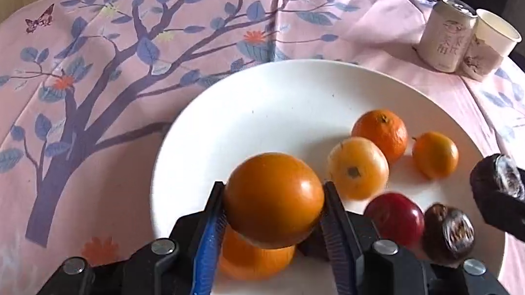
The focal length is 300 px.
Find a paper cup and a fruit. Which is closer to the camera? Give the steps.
Paper cup: at (496, 38), depth: about 29.6 cm
Fruit: at (273, 195), depth: about 9.6 cm
Compare the depths: 9.6 < 29.6
Closer: fruit
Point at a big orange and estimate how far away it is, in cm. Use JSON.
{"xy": [381, 126], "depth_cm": 21.1}
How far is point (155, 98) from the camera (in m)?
0.266
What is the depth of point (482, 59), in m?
0.327
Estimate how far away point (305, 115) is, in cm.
26.2
